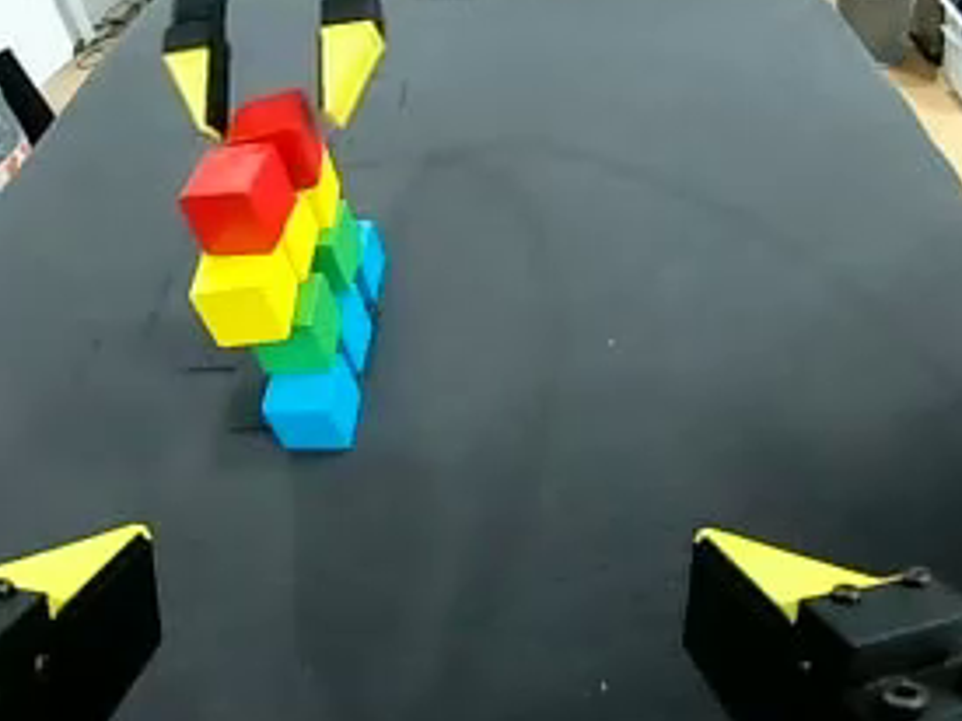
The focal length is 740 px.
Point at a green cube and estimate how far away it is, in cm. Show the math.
Position in the image: (309, 351)
Edges: (283, 374), (335, 299)
Size in pixels = √((335 − 283)² + (374 − 299)²) = 91 px
Actual size ≈ 3.7 cm
Depth = focal length × actual size ÷ size in pixels = 740 × 3.7 ÷ 91 = 30.1 cm
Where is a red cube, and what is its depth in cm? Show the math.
Position in the image: (239, 194)
Edges: (237, 145), (237, 253)
Size in pixels = 253 − 145 = 108 px
Actual size ≈ 4.0 cm
Depth = focal length × actual size ÷ size in pixels = 740 × 4.0 ÷ 108 = 27.4 cm
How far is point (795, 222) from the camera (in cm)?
34.8
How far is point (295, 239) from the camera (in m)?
0.29
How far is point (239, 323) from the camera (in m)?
0.27
